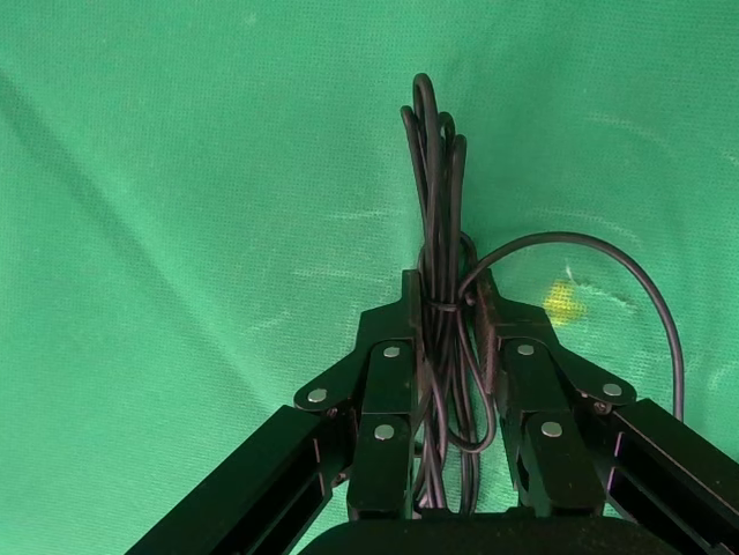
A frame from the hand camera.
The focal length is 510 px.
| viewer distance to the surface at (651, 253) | 14.3 centimeters |
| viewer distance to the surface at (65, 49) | 18.0 centimeters |
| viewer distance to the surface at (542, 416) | 8.7 centimeters |
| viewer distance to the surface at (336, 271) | 16.6 centimeters |
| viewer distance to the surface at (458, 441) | 14.8 centimeters |
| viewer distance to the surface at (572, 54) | 14.3 centimeters |
